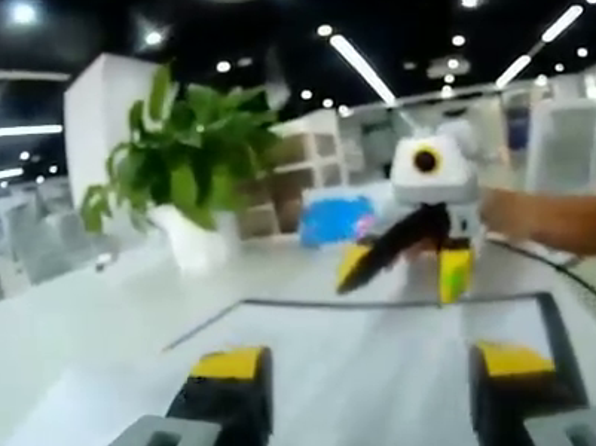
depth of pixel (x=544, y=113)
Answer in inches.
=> About 23.3 in.
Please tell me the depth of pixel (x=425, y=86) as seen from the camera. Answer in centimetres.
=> Its depth is about 460.1 cm.
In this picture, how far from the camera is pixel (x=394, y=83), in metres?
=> I'd say 4.741 m.
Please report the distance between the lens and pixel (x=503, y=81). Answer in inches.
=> Around 161.5 in.
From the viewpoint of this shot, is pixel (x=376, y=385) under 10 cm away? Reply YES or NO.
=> NO
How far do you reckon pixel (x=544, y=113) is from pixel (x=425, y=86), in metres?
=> roughly 4.708 m
